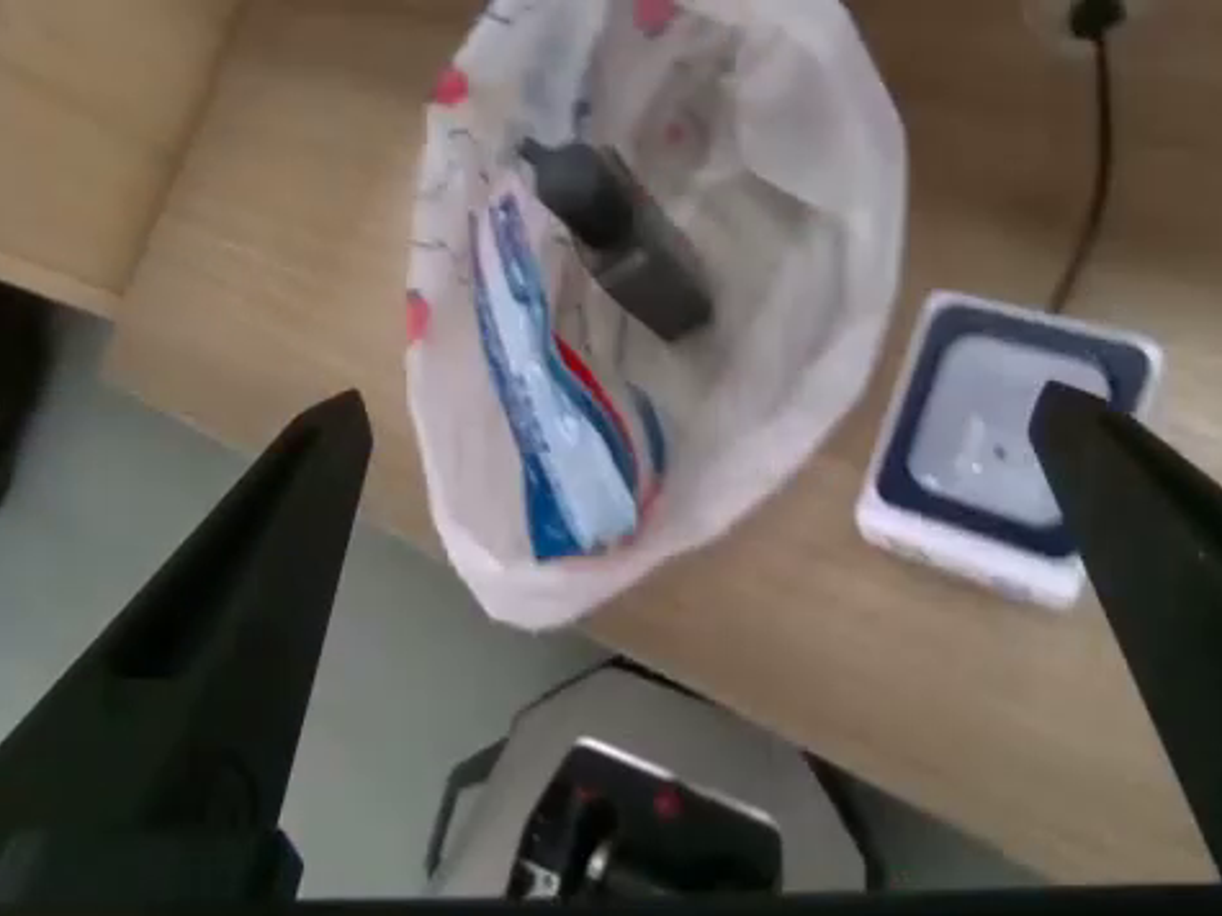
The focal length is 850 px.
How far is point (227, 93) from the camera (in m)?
0.626
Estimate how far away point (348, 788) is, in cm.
136.8
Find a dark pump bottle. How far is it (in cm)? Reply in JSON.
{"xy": [641, 258], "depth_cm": 39.5}
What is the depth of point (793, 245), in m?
0.424
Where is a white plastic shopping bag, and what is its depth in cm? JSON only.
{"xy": [726, 88], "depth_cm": 44.7}
